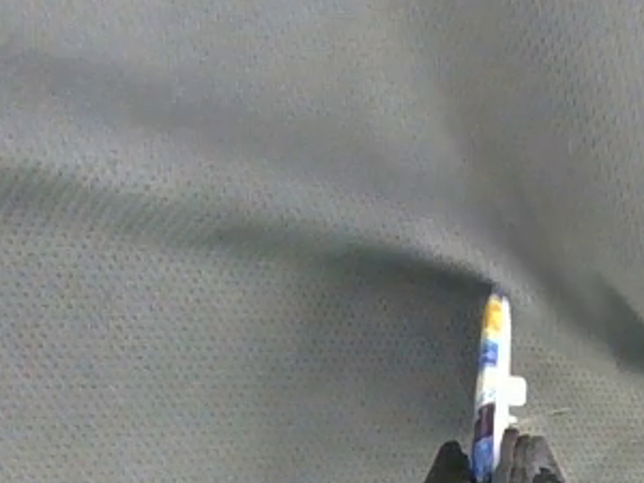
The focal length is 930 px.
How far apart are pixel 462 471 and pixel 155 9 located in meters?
0.079

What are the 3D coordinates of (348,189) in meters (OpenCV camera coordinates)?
(0.005, -0.008, 0.153)

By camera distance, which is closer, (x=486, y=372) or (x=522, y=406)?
(x=486, y=372)

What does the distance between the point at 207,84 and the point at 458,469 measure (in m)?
0.068

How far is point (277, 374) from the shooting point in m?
0.153

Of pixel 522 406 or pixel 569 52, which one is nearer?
pixel 569 52

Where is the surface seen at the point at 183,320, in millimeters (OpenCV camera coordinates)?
(-21, 13, 149)

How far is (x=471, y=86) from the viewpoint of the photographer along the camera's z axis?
5.87 inches

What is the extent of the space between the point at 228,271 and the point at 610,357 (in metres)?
0.068

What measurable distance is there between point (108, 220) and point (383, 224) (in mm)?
42

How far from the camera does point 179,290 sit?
14.8cm

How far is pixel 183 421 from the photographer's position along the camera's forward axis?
15.0 centimetres

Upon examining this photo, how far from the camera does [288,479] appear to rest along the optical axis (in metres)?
0.155

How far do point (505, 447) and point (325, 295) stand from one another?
0.039 meters

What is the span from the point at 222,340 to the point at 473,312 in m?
0.043

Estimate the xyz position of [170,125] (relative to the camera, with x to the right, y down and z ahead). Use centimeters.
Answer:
(-2.1, -1.7, 14.6)

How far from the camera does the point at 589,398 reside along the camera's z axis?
0.166 m

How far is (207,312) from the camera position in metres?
0.150

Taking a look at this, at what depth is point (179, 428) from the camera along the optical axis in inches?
5.90

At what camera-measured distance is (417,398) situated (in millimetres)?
159
